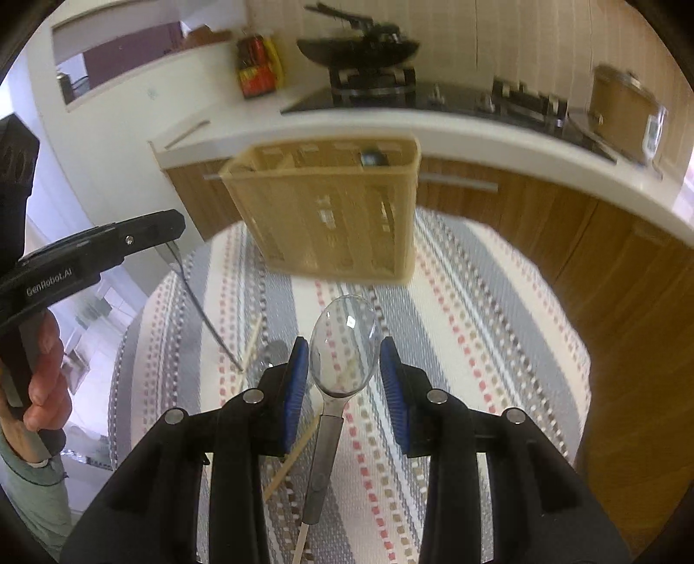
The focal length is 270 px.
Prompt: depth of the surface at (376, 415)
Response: about 0.213 metres

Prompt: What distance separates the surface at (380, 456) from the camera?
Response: about 0.190 metres

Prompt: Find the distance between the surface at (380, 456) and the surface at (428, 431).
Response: about 0.160 metres

